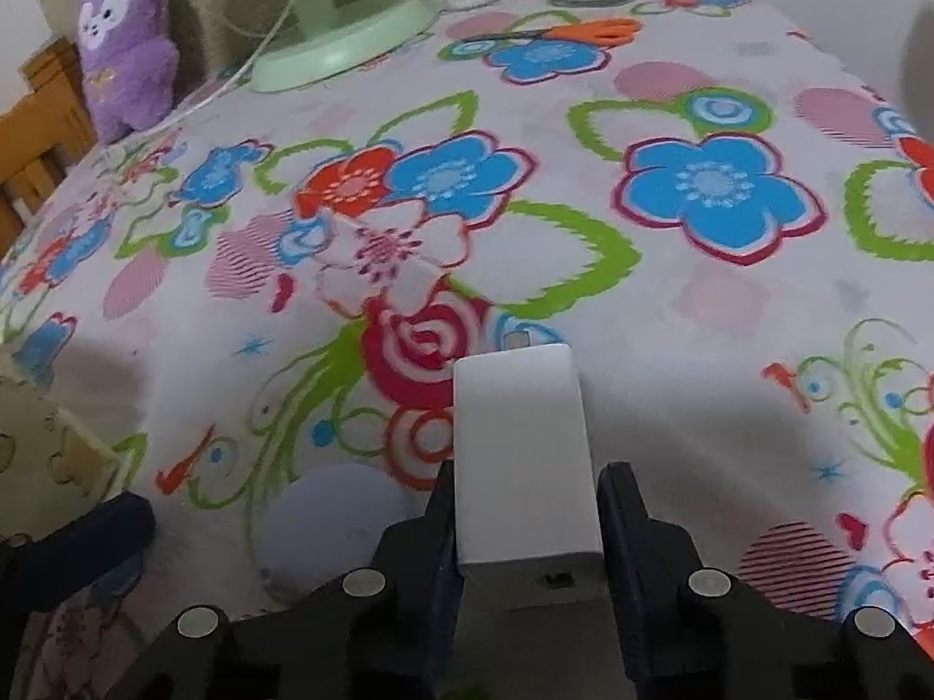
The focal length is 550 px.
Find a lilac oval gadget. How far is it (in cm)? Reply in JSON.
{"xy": [322, 529], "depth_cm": 12.4}
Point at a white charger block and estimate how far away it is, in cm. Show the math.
Position in the image: (526, 500)
Endpoints: (455, 485), (592, 469)
Apparent size = √((592 - 455)² + (485 - 469)²) = 138 px
Actual size ≈ 2.5 cm
Distance = focal length · actual size / apparent size = 550 · 2.5 / 138 = 10.0 cm
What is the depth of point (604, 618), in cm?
11.1
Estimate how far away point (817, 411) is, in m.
0.132
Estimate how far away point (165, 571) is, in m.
0.131
